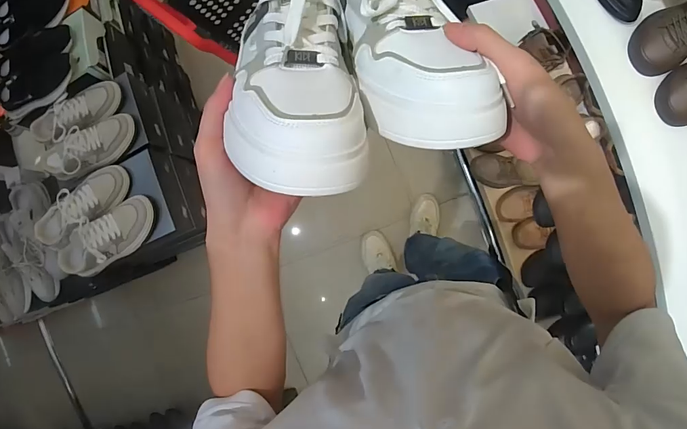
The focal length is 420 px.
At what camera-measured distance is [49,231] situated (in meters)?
0.77

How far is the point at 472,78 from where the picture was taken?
0.23 m

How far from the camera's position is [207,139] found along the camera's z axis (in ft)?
0.97

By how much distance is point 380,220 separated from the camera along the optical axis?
1.45 m

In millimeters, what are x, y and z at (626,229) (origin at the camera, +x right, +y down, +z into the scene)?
(231, 16, 285)

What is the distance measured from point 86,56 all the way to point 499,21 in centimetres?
101.2

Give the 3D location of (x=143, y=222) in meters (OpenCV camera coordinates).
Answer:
(-0.442, 0.023, 0.855)

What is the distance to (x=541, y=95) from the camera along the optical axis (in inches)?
9.56

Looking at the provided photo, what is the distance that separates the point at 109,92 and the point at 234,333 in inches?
30.45

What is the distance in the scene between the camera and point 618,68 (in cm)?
56.6

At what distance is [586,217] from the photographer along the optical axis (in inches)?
11.31

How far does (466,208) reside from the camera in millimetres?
1415

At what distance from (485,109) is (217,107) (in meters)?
0.19

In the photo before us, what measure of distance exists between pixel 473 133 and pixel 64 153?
3.004ft

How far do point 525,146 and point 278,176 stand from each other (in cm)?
17.6

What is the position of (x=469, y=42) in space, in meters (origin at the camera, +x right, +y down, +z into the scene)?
(0.084, -0.112, 0.251)

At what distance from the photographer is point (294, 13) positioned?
27.5 centimetres
